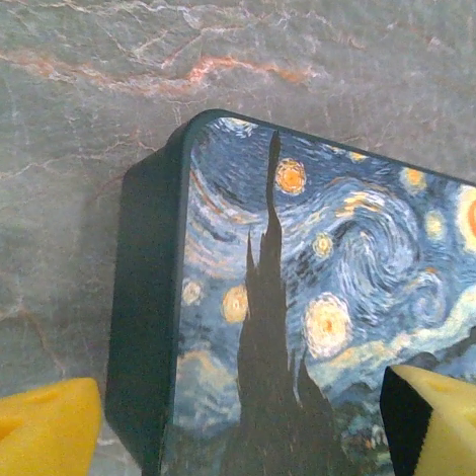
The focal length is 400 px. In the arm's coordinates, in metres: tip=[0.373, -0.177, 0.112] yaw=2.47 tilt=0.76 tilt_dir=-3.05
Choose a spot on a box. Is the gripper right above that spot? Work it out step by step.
Box: at (294, 263)
Spot straight below the gripper: (190, 363)
Gap right in the image ≈ 0.039 m
Gap up in the image ≈ 0.028 m
Image right, in the arm's axes = (cos(yaw), sin(yaw)) = (cos(2.47), sin(2.47)) = (-0.783, 0.622)
Image up, in the arm's axes = (-sin(yaw), cos(yaw)) = (-0.622, -0.783)
Move = gap right × image right + gap up × image up = 0.039 × (-0.783, 0.622) + 0.028 × (-0.622, -0.783) = (-0.048, 0.002) m
New position = tip + move = (0.373, -0.177) + (-0.048, 0.002) = (0.325, -0.175) m
Length of the move = √((-0.048)² + 0.002²) = 0.048 m
Lined up (within 0.02 m)? 0.048 ≥ 0.02, so no
